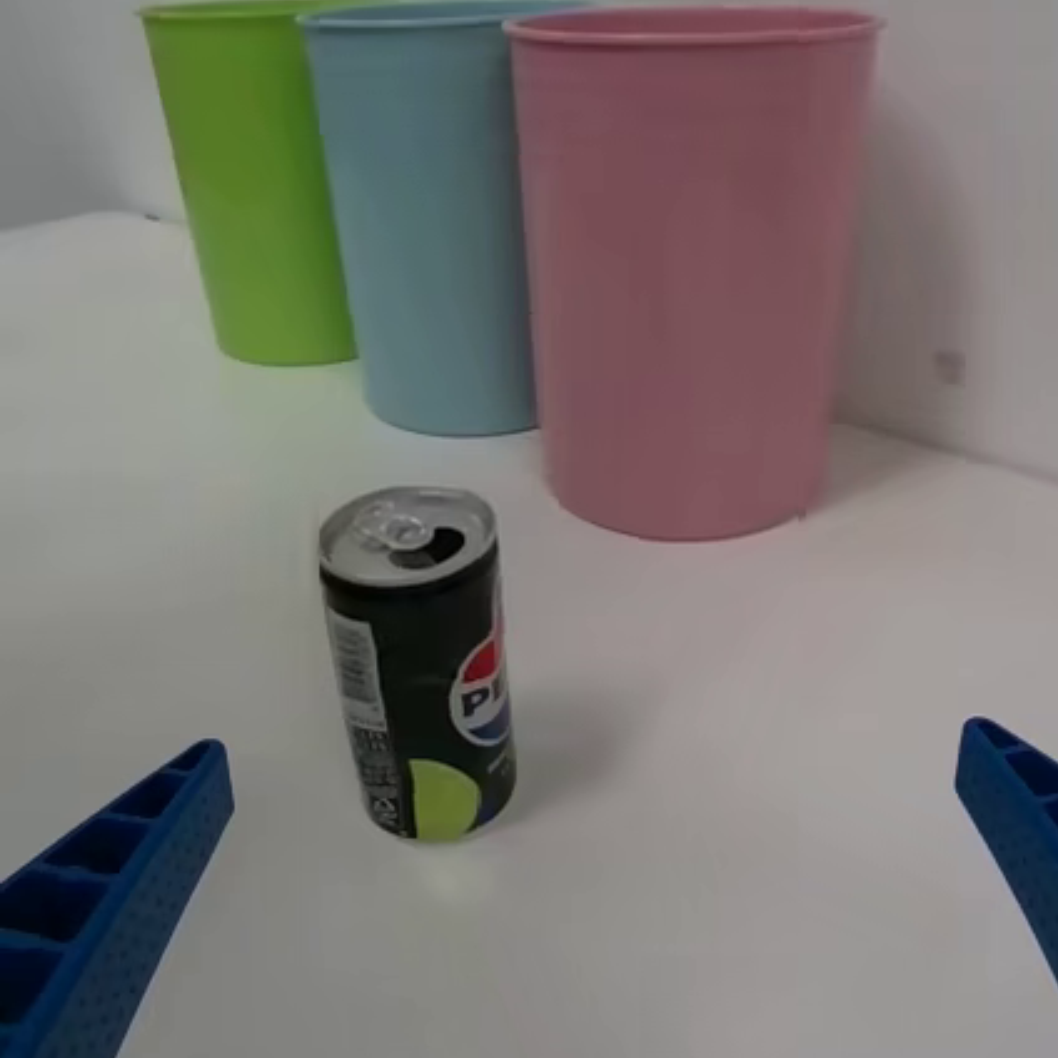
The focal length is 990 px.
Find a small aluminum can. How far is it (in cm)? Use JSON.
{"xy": [422, 667], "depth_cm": 28.1}
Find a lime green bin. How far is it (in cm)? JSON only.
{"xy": [250, 175], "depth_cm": 61.0}
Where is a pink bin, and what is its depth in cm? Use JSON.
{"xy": [692, 263], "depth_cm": 40.5}
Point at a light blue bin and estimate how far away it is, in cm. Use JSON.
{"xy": [435, 210], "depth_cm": 50.7}
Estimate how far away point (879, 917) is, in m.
0.287
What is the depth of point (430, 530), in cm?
28.9
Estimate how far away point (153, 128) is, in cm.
98.3
